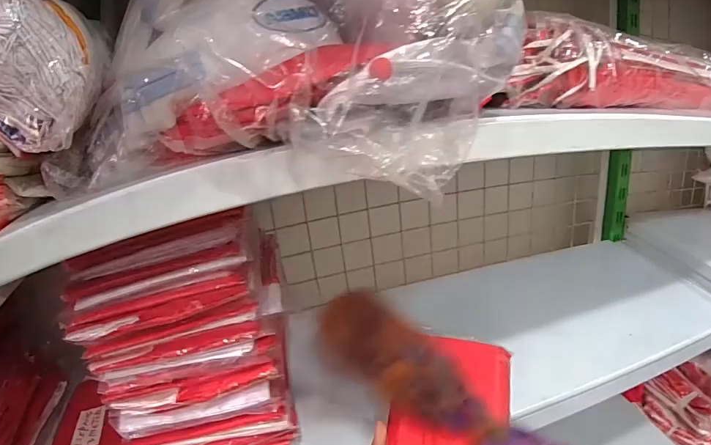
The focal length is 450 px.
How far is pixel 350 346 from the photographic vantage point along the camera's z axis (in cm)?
38.4

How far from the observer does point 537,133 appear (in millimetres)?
316

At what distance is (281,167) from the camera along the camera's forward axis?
0.926 ft

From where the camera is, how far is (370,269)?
29.23 inches

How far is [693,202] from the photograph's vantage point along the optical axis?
90.3 centimetres

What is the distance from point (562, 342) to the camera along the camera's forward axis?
506mm

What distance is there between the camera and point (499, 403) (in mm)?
389

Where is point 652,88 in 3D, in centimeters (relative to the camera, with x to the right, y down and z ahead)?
(29.4, -15.6, 38.3)

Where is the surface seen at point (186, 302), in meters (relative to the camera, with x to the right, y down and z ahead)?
(-0.150, 0.061, 0.369)

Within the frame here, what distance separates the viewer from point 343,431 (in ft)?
1.455

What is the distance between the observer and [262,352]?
40.0 centimetres

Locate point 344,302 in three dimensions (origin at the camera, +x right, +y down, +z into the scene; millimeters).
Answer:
(-11, 71, 400)
